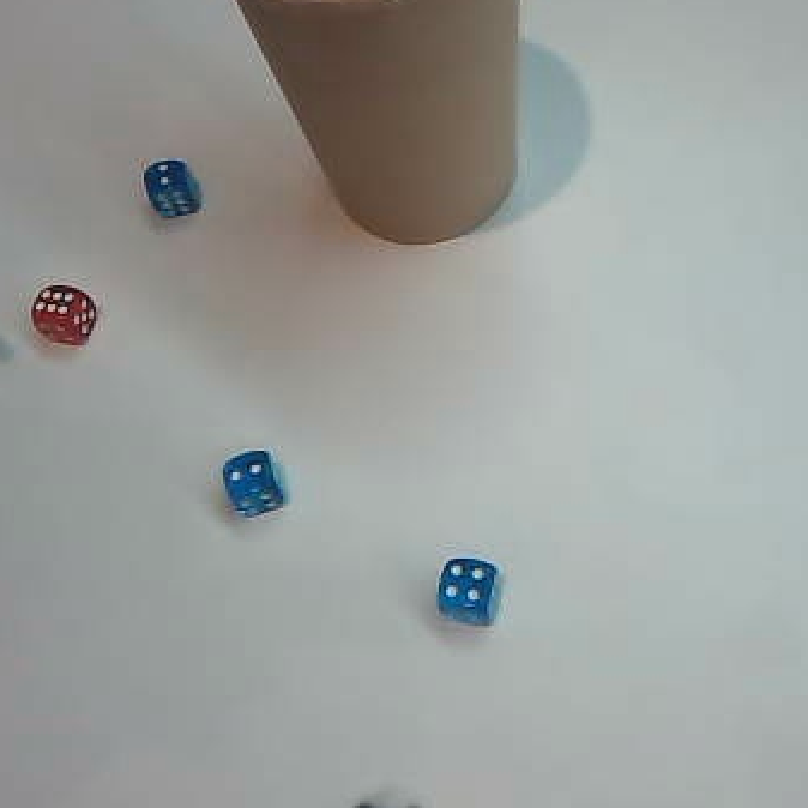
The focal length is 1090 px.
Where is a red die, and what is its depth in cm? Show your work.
Position in the image: (61, 310)
Opposite edges: (35, 300), (92, 329)
Apparent span = √((92 − 35)² + (329 − 300)²) = 64 px
Actual span ≈ 1.6 cm
Depth = focal length × actual span ÷ apparent span = 1090 × 1.6 ÷ 64 = 27.2 cm
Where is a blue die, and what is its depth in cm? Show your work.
Position in the image: (471, 581)
Opposite edges: (469, 559), (469, 624)
Apparent span = 624 − 559 = 65 px
Actual span ≈ 1.4 cm
Depth = focal length × actual span ÷ apparent span = 1090 × 1.4 ÷ 65 = 23.5 cm
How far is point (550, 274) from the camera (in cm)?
29.0
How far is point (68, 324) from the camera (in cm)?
28.8
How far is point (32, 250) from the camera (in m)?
0.313
